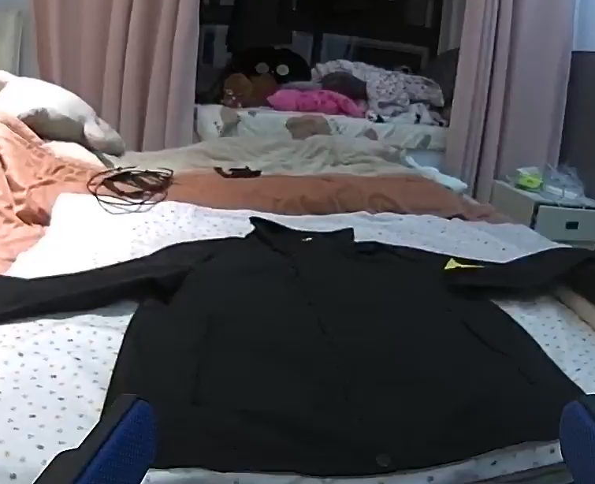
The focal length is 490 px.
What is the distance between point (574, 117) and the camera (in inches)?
80.70

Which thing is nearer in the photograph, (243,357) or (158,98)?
(243,357)

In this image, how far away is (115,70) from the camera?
1.762m

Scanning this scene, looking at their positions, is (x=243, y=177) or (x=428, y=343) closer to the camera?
(x=428, y=343)

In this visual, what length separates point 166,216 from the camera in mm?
1101

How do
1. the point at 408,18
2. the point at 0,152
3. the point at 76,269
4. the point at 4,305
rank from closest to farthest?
1. the point at 4,305
2. the point at 76,269
3. the point at 0,152
4. the point at 408,18

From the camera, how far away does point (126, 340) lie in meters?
0.554

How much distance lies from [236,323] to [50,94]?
1.055m

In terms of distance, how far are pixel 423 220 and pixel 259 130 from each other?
103.1 cm

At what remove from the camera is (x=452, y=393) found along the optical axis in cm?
49.4

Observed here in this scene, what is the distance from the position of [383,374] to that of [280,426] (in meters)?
0.156

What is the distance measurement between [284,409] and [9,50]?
1.902 m

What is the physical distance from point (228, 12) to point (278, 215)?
6.492ft

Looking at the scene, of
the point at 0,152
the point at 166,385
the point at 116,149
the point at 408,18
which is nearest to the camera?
the point at 166,385

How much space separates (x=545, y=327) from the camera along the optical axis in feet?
2.207

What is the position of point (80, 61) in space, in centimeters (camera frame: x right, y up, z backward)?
(-90.1, 73.3, -174.2)

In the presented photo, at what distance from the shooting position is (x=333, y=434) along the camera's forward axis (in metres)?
0.425

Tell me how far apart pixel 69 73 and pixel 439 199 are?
1.528 meters

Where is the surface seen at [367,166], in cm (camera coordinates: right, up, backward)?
(22.2, 24.1, -152.1)

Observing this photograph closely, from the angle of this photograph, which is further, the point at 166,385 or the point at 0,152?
the point at 0,152

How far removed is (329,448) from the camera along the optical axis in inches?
16.06

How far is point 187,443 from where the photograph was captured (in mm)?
399

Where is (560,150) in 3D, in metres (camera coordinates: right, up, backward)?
(1.315, 0.475, -2.149)
